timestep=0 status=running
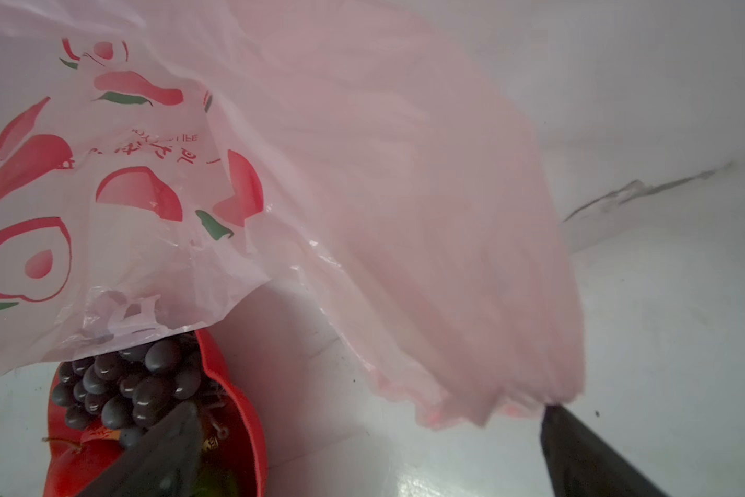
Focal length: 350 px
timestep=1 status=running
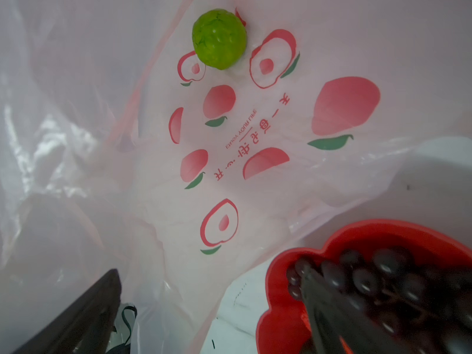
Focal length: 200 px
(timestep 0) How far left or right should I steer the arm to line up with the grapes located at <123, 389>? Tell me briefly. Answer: Looks like 148 mm to the left.
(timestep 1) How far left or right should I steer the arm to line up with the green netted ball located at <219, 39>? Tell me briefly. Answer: Should be 8 mm to the right.
